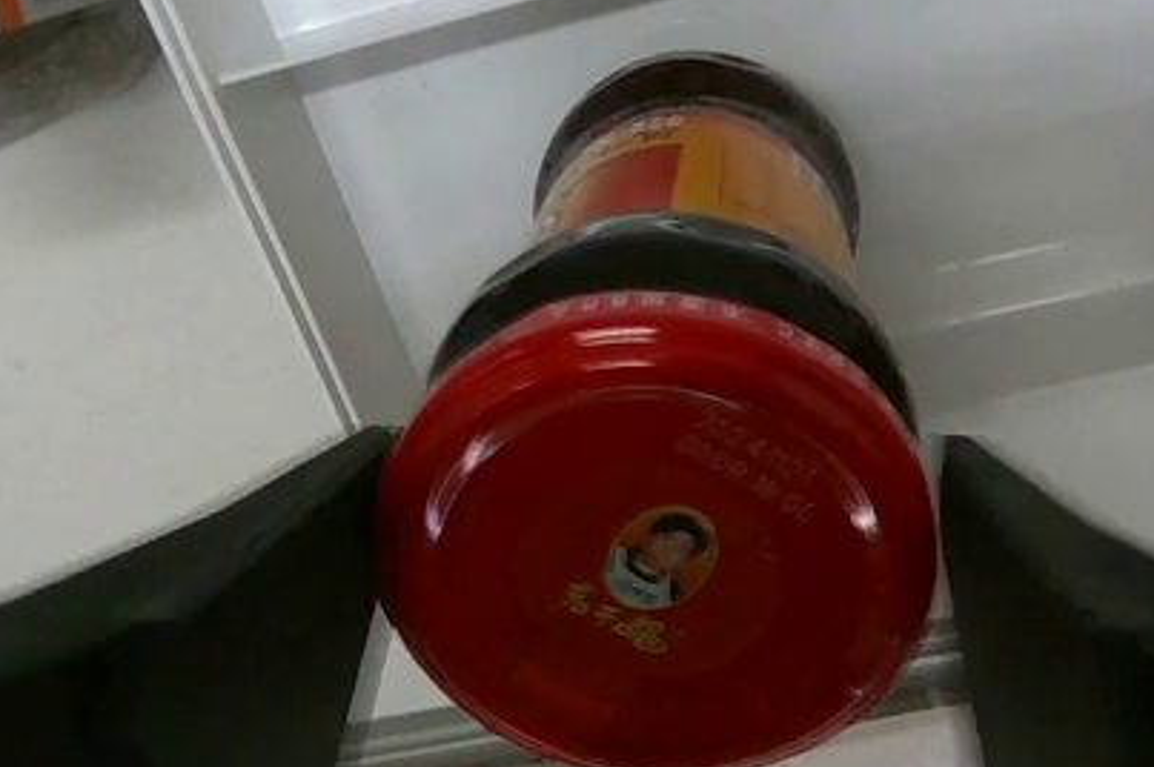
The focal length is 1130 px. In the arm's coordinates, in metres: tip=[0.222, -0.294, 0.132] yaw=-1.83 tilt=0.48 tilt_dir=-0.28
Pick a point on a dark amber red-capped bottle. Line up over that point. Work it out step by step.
Dark amber red-capped bottle: at (654, 562)
Spot straight below the gripper: (662, 458)
Error right in the image ≈ 0.000 m
Error up in the image ≈ 0.000 m
Image right, in the arm's axes = (cos(yaw), sin(yaw)) = (cos(-1.83), sin(-1.83)) = (-0.256, -0.967)
Image up, in the arm's axes = (-sin(yaw), cos(yaw)) = (0.967, -0.256)
Move = error right * image right + error up * image up = 0.000 * (-0.256, -0.967) + 0.000 * (0.967, -0.256) = (0.000, 0.000) m
Goal = tip + move = (0.222, -0.294) + (0.000, 0.000) = (0.222, -0.294) m
Length of the move = sqrt(0.000^2 + 0.000^2) = 0.000 m
Lined up before moving (within 0.02 m)? 0.000 < 0.02, so yes
